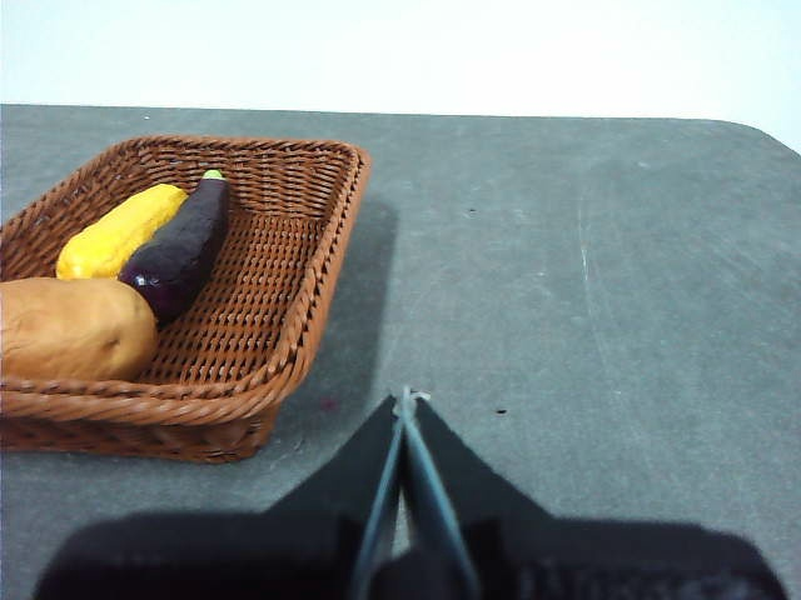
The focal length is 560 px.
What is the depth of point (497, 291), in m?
0.389
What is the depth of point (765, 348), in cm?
34.3
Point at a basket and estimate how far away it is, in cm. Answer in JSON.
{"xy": [232, 356], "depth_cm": 30.6}
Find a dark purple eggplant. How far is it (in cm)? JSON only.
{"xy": [170, 268], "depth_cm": 30.9}
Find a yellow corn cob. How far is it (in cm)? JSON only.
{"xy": [95, 253], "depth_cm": 31.4}
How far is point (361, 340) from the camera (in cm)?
34.1
